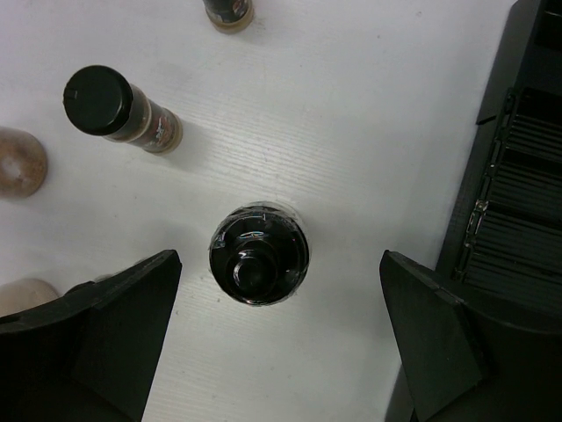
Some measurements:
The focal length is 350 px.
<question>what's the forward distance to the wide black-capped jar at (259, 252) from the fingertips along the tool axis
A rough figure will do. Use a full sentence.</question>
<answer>The approach-axis offset between the TCP and the wide black-capped jar at (259, 252) is 1 centimetre.</answer>
